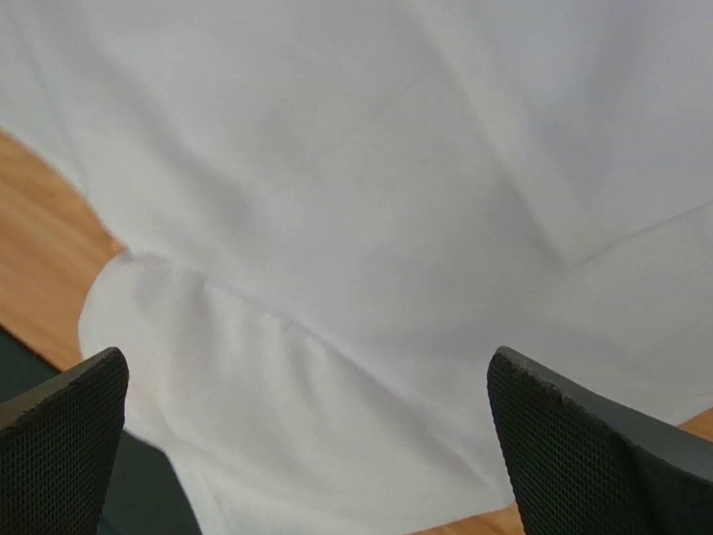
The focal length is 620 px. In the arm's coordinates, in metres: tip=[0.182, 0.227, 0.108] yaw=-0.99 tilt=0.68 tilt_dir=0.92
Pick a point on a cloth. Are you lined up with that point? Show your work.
Cloth: pixel (430, 148)
Spot straight below the gripper: (379, 264)
Offset right in the image: about 0.018 m
Offset up in the image: about 0.043 m
Image right, in the arm's axes = (cos(yaw), sin(yaw)) = (cos(-0.99), sin(-0.99)) = (0.549, -0.836)
Image up, in the arm's axes = (-sin(yaw), cos(yaw)) = (0.836, 0.549)
Move = offset right * image right + offset up * image up = 0.018 * (0.549, -0.836) + 0.043 * (0.836, 0.549) = (0.046, 0.009) m
Target = tip + move = (0.182, 0.227) + (0.046, 0.009) = (0.228, 0.236) m
Length of the move = sqrt(0.046^2 + 0.009^2) = 0.047 m
Lined up (within 0.02 m)? 0.047 >= 0.02, so no
